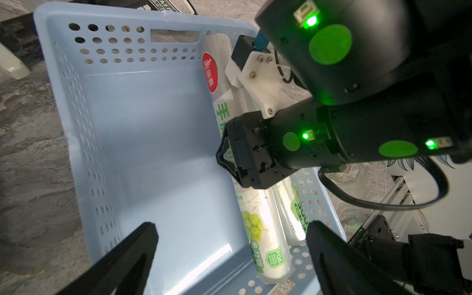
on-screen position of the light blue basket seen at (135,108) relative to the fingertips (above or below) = Above.
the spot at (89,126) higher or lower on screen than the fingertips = Higher.
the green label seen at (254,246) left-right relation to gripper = Right.
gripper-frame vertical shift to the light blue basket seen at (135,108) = 2.2 cm up.
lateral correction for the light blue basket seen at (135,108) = Left.
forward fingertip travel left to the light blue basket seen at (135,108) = 15.8 cm.
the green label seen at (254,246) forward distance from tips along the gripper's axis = 6.0 cm.
